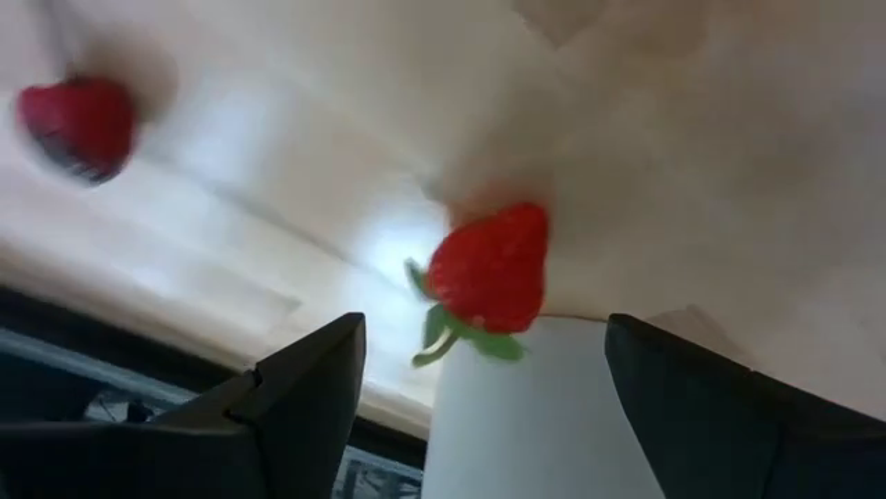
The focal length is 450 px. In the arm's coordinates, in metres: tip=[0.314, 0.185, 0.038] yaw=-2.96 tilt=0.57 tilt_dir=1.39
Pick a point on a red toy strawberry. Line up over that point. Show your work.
Red toy strawberry: pixel (485, 277)
Where the gripper would land: (492, 310)
Gap right in the image ≈ -0.003 m
Gap up in the image ≈ 0.007 m
Image right, in the arm's axes = (cos(yaw), sin(yaw)) = (cos(-2.96), sin(-2.96)) = (-0.984, -0.181)
Image up, in the arm's axes = (-sin(yaw), cos(yaw)) = (0.181, -0.984)
Move = gap right × image right + gap up × image up = -0.003 × (-0.984, -0.181) + 0.007 × (0.181, -0.984) = (0.004, -0.006) m
Target = tip + move = (0.314, 0.185) + (0.004, -0.006) = (0.318, 0.179) m
Distance to move = √(0.004² + (-0.006)²) = 0.007 m
Lined up to begin with (within 0.02 m)? 0.007 < 0.02, so yes
